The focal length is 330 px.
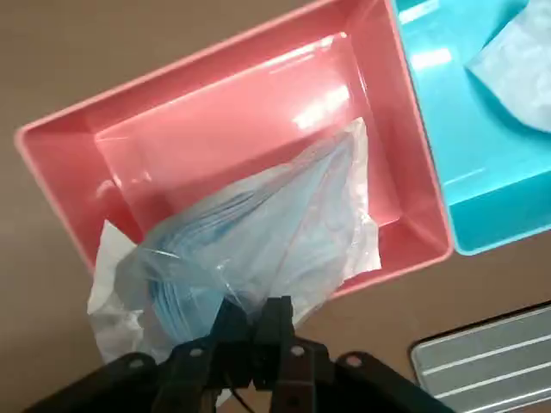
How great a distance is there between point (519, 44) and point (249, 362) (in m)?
0.414

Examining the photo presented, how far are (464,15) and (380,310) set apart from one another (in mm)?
355

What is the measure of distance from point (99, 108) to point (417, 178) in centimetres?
31.2

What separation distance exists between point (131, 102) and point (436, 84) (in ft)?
1.083

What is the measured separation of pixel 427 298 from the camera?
0.433m

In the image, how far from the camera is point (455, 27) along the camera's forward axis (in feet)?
1.161

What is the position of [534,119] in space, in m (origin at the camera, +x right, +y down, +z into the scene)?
(0.283, -0.101, 0.364)

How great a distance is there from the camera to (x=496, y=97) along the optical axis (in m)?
0.370

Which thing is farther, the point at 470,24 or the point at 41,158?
the point at 470,24

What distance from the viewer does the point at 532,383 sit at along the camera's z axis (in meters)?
0.461

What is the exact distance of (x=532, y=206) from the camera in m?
0.342

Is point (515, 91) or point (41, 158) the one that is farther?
point (515, 91)

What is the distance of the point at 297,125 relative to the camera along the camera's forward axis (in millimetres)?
381

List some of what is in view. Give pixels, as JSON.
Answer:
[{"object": "wrapped new mask", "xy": [258, 241]}]

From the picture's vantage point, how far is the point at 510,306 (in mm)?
436

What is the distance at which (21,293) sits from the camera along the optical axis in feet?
1.423

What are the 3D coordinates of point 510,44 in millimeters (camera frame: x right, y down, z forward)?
(242, -173, 345)

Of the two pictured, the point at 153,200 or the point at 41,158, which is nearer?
the point at 41,158
